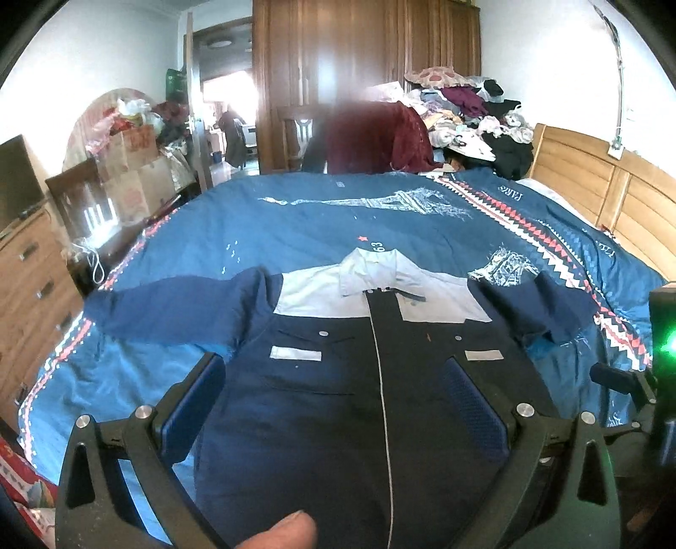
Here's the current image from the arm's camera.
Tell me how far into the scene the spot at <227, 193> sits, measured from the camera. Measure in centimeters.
100.2 centimeters

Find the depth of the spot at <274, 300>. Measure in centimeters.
49.4 centimeters

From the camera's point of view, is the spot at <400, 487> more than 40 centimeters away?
No

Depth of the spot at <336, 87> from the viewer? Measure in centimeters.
164.3 centimeters

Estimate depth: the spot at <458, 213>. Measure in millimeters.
853 millimeters

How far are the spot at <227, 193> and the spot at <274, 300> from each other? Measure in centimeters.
74.2 centimeters

